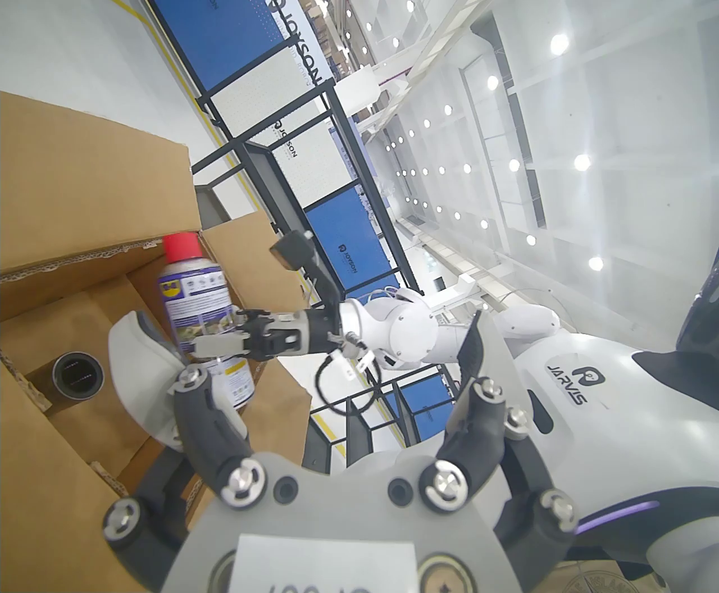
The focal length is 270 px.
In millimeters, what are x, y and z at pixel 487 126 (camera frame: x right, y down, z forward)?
(2726, -3301, 4907)

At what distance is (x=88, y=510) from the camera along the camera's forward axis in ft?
0.494

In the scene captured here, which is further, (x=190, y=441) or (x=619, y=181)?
(x=619, y=181)

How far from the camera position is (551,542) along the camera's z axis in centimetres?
5.6

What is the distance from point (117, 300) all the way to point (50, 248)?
246 millimetres

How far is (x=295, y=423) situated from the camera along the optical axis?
1.365 ft

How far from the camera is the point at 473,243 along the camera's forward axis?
266.80 inches

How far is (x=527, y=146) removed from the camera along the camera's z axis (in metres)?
4.566

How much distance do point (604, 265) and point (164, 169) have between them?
6.285 m

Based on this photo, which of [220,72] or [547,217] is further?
[547,217]

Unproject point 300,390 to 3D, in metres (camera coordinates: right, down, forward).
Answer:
(-0.078, 0.163, 0.491)

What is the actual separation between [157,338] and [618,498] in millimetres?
438

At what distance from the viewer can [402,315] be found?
1.097 ft

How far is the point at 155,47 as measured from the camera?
212.7 cm

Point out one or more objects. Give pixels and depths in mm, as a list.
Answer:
- dark cylinder [77, 374]: 255 mm

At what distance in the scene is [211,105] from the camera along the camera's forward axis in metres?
2.524

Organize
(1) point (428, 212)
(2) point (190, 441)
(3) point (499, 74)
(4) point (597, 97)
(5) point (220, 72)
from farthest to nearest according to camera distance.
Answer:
(1) point (428, 212), (3) point (499, 74), (4) point (597, 97), (5) point (220, 72), (2) point (190, 441)

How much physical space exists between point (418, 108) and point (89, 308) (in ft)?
24.553
